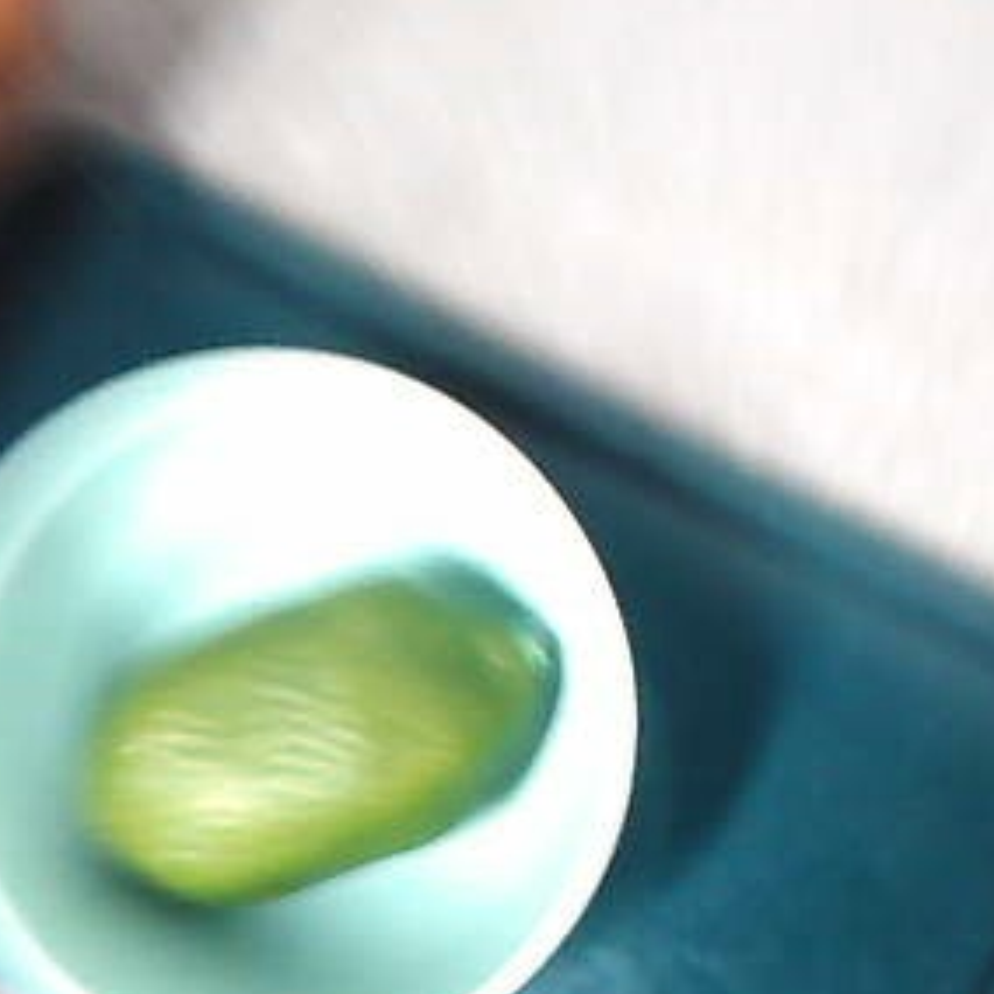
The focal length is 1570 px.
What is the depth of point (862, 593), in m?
0.31
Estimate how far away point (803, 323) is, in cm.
31.8
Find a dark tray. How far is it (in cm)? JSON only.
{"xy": [897, 799], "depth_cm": 30.1}
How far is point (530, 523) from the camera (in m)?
0.26
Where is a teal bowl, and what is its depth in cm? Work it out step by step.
Location: (211, 484)
Opposite edges: (0, 983), (524, 458)
Span in pixels = √((524 − 0)² + (983 − 458)²) = 742 px
Real span ≈ 12.3 cm
Distance from the camera = focal length × real span / span in pixels = 1570 × 12.3 / 742 = 26.0 cm
